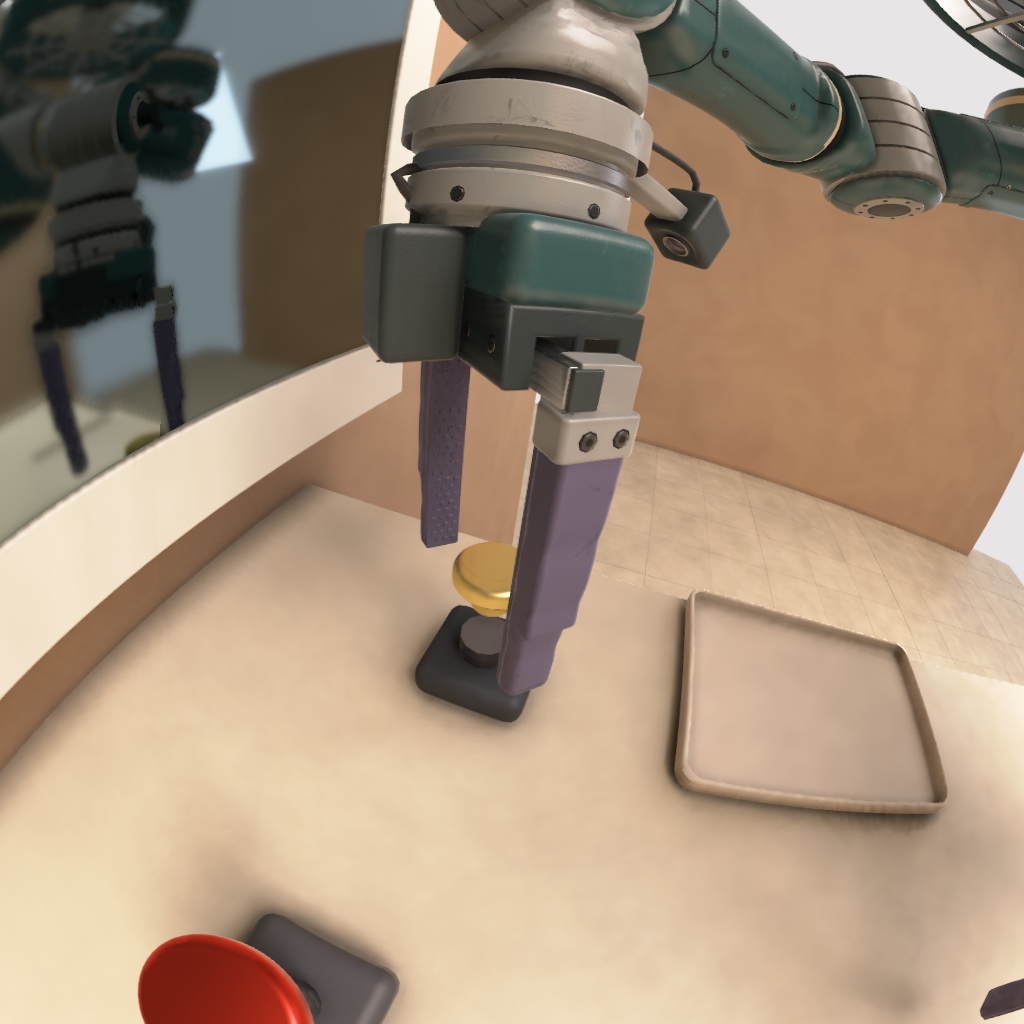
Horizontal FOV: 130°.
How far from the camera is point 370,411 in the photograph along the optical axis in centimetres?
45.9

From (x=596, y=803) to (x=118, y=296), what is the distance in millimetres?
307

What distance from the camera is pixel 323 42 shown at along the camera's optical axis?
12.8 centimetres

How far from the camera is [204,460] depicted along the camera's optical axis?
0.183 m

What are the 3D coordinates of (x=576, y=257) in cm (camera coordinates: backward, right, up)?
(-8.5, 1.4, 5.4)

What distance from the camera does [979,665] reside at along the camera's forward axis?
1.381 meters

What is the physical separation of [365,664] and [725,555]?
6.649 feet

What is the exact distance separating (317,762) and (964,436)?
376.5cm

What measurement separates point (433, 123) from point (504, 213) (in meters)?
0.029

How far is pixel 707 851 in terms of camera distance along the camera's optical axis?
16.7 cm

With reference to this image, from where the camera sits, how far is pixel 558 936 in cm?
13.2

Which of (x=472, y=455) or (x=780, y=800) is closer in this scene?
(x=780, y=800)

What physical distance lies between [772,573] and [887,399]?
1.584m

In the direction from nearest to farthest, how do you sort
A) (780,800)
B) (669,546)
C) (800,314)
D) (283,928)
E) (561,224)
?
(561,224)
(283,928)
(780,800)
(669,546)
(800,314)

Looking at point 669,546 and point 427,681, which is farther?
point 669,546

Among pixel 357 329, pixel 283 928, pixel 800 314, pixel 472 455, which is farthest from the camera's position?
pixel 800 314

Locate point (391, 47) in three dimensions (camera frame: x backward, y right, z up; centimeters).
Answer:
(-16.9, -7.6, 29.2)

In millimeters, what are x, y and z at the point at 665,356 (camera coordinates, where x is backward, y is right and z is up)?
(-2563, 944, 956)

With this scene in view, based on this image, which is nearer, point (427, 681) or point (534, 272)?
point (534, 272)

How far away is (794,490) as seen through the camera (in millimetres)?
2678

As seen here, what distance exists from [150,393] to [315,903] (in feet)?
0.748

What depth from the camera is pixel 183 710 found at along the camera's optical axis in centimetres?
19.0

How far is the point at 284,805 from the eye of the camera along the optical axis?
0.165 m
